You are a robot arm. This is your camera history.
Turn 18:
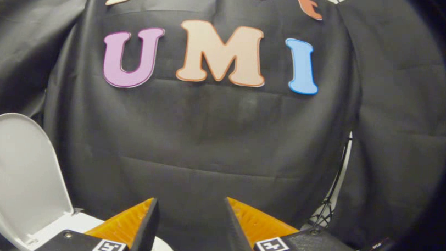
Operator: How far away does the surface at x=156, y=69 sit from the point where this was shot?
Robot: 60.0 centimetres
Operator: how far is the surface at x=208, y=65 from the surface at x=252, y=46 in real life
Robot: 20.4 centimetres
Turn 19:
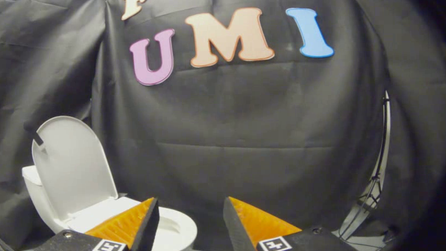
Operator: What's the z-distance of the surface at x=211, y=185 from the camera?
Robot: 67.9 centimetres
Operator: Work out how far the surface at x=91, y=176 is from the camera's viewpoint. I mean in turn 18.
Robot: 54.8 centimetres
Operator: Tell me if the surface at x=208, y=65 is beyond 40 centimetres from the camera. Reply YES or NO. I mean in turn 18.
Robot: YES
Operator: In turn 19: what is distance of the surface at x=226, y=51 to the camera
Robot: 65.0 centimetres
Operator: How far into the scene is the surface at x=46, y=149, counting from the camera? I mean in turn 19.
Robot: 39.2 centimetres
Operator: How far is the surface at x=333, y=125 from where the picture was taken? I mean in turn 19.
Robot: 56.9 centimetres
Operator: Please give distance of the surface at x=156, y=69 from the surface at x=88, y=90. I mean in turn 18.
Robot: 31.9 centimetres
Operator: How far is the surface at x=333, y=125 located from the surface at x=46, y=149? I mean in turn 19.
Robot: 107.2 centimetres
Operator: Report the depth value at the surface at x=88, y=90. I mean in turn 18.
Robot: 56.9 centimetres
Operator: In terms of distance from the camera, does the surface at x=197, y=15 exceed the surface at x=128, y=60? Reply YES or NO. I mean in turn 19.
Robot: NO
